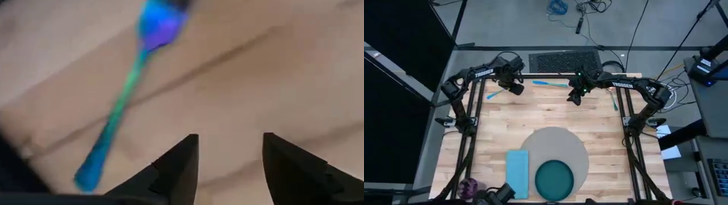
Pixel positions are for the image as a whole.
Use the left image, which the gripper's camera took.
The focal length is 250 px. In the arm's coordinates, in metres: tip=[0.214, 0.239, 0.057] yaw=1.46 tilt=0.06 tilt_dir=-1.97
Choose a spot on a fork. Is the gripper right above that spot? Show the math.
Fork: at (133, 78)
Spot straight below the gripper: (229, 101)
Offset right in the image ≈ -0.066 m
Offset up in the image ≈ 0.015 m
Image right, in the arm's axes = (cos(yaw), sin(yaw)) = (cos(1.46), sin(1.46)) = (0.111, 0.994)
Image up, in the arm's axes = (-sin(yaw), cos(yaw)) = (-0.994, 0.111)
Move = offset right × image right + offset up × image up = -0.066 × (0.111, 0.994) + 0.015 × (-0.994, 0.111) = (-0.022, -0.064) m
Target = tip + move = (0.214, 0.239) + (-0.022, -0.064) = (0.192, 0.175) m
Distance to move = √((-0.022)² + (-0.064)²) = 0.068 m
Lined up (within 0.02 m)? 0.068 ≥ 0.02, so no
